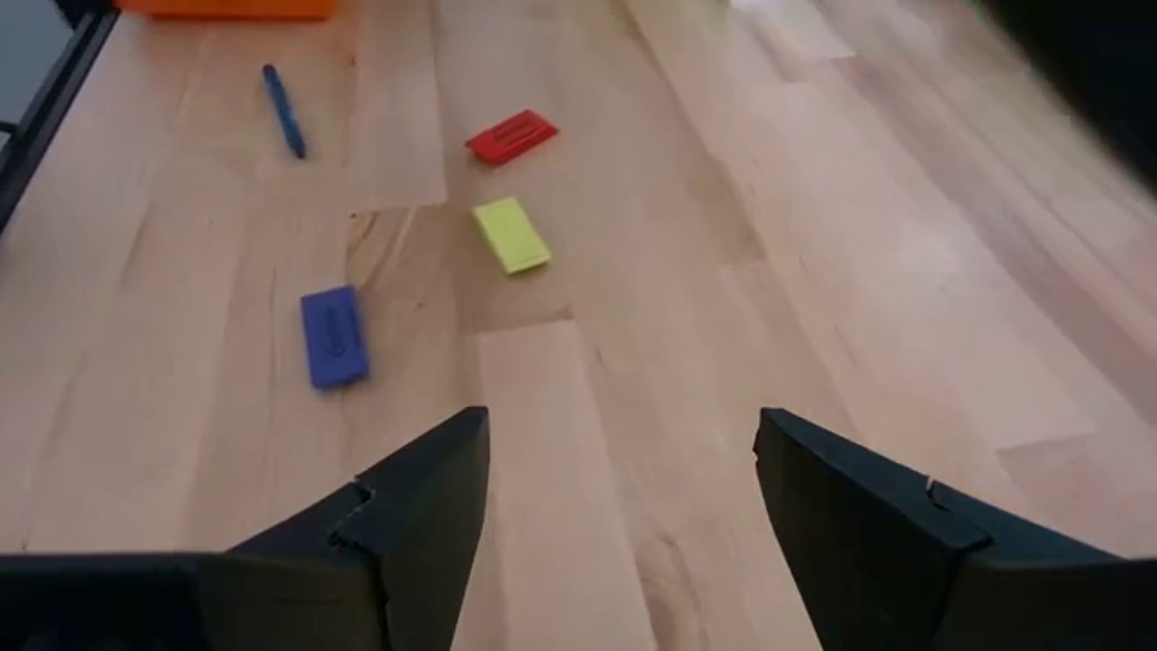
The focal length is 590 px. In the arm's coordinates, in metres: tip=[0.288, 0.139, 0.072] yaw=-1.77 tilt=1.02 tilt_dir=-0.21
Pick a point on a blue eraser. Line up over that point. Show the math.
Blue eraser: at (331, 319)
Where the gripper would land: (604, 568)
Offset right in the image ≈ -0.104 m
Offset up in the image ≈ 0.090 m
Image right, in the arm's axes = (cos(yaw), sin(yaw)) = (cos(-1.77), sin(-1.77)) = (-0.198, -0.980)
Image up, in the arm's axes = (-sin(yaw), cos(yaw)) = (0.980, -0.198)
Move = offset right * image right + offset up * image up = -0.104 * (-0.198, -0.980) + 0.090 * (0.980, -0.198) = (0.109, 0.084) m
Goal = tip + move = (0.288, 0.139) + (0.109, 0.084) = (0.397, 0.223) m
Length of the move = sqrt(0.109^2 + 0.084^2) = 0.138 m
Already lined up (within 0.02 m)? 0.138 >= 0.02, so no
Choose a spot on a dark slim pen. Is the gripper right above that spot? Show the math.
Dark slim pen: at (295, 141)
Where the gripper would land: (604, 568)
Offset right in the image ≈ -0.152 m
Offset up in the image ≈ 0.205 m
Image right, in the arm's axes = (cos(yaw), sin(yaw)) = (cos(-1.77), sin(-1.77)) = (-0.198, -0.980)
Image up, in the arm's axes = (-sin(yaw), cos(yaw)) = (0.980, -0.198)
Move = offset right * image right + offset up * image up = -0.152 * (-0.198, -0.980) + 0.205 * (0.980, -0.198) = (0.231, 0.108) m
Goal = tip + move = (0.288, 0.139) + (0.231, 0.108) = (0.519, 0.247) m
Length of the move = sqrt(0.231^2 + 0.108^2) = 0.255 m
Lined up (within 0.02 m)? 0.255 >= 0.02, so no
